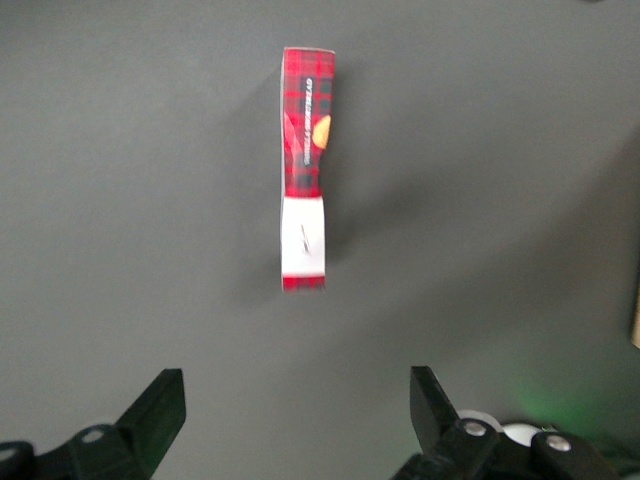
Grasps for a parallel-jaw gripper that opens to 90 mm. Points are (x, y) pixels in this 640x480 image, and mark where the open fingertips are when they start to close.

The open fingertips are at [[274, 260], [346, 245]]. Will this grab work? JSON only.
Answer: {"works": false, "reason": "off_balance"}

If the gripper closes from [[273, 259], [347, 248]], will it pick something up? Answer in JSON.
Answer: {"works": false, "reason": "off_balance"}

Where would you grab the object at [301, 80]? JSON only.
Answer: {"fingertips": [[271, 175], [329, 176]]}

